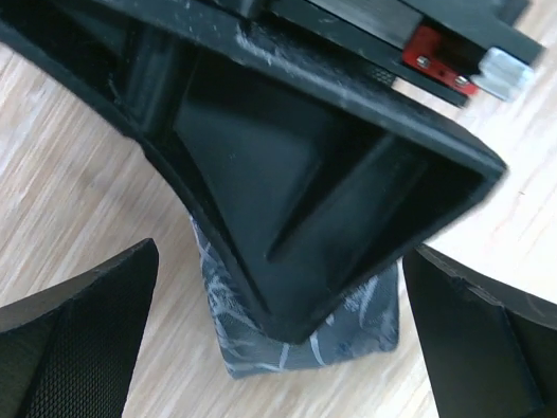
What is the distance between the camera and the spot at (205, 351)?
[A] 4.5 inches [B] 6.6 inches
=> [B] 6.6 inches
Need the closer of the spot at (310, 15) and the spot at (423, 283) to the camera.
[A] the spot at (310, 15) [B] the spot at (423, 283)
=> [A] the spot at (310, 15)
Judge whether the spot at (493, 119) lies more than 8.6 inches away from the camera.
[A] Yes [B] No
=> [B] No
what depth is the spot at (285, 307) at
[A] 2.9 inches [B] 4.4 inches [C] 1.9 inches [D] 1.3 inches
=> [B] 4.4 inches
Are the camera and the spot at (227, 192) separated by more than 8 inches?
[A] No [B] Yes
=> [A] No
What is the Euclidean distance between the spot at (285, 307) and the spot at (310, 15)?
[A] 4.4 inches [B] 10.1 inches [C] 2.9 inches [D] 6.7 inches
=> [C] 2.9 inches
